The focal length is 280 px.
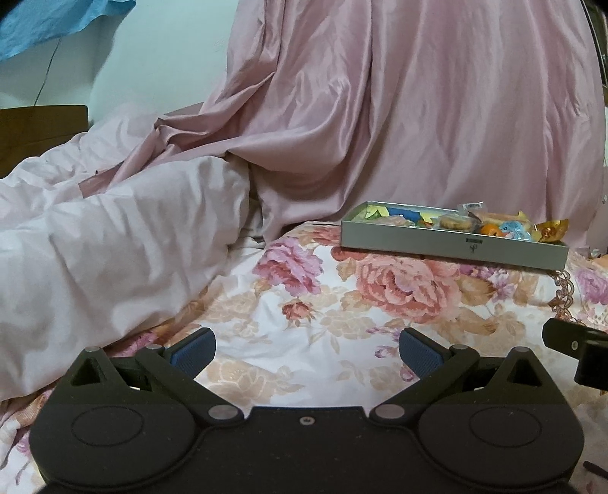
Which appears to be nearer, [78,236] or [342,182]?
[78,236]

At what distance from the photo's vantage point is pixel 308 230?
457mm

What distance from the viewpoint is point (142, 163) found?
0.41m

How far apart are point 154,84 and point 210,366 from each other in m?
1.04

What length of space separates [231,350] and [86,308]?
0.496 ft

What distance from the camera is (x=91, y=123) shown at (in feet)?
2.90

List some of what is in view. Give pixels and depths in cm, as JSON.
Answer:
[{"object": "pale pink duvet", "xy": [114, 258], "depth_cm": 22.3}, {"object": "grey box", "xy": [452, 245], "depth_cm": 33.2}]

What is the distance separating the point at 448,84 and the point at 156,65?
3.210ft

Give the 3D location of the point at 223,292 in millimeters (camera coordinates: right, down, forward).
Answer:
(-119, 43, 391)

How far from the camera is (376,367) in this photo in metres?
0.26

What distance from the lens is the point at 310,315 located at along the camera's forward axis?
0.34 meters

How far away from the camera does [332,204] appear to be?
58.7 centimetres

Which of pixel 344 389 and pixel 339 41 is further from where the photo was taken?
pixel 339 41

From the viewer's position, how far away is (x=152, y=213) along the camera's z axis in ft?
0.90

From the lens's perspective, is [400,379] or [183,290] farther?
[183,290]

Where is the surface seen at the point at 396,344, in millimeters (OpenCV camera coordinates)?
(98, 90, 290)

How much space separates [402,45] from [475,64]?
0.18 meters

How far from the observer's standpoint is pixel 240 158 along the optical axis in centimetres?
43.9
